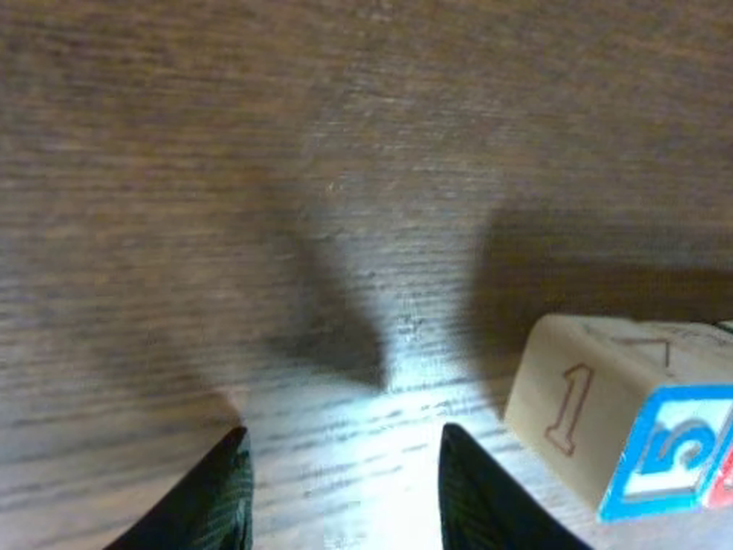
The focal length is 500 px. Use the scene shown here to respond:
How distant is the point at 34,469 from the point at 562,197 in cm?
11.2

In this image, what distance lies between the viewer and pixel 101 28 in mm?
66

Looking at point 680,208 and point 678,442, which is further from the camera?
point 680,208

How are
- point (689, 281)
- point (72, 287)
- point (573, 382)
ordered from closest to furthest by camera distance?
1. point (72, 287)
2. point (573, 382)
3. point (689, 281)

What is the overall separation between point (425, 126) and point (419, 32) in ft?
0.049

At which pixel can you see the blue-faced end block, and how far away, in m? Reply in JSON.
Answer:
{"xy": [637, 436], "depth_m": 0.091}

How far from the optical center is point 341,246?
9.0cm

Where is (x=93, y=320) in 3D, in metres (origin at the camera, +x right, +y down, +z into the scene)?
(-0.044, 0.007, 0.078)

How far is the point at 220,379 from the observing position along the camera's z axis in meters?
0.090

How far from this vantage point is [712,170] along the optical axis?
0.117 meters

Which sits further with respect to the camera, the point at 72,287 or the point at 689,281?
the point at 689,281

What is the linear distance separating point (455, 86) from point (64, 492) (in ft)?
0.330

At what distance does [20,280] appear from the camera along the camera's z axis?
0.073 meters

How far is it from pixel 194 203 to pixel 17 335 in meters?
0.034

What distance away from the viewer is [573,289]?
114 mm

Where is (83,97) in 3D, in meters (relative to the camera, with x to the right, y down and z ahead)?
(-0.040, -0.025, 0.068)

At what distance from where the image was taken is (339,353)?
9.7cm

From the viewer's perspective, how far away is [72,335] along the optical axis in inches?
3.07
